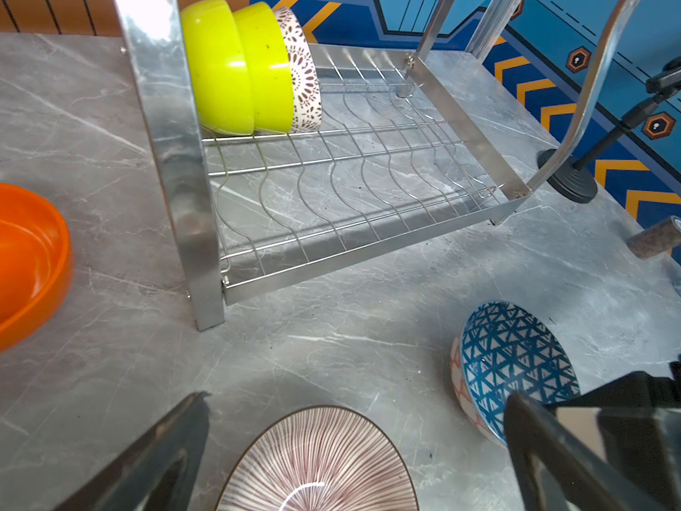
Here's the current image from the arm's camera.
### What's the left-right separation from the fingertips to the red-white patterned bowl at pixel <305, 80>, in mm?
49 millimetres left, roughly.

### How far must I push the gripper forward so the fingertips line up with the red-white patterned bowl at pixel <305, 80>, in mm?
Roughly 255 millimetres.

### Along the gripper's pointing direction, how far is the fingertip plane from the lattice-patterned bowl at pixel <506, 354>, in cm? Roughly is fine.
About 15 centimetres, forward only.

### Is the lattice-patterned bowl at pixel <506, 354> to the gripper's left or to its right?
Right!

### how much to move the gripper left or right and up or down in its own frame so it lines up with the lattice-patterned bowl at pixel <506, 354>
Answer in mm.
The gripper should go 142 millimetres right and 141 millimetres down.

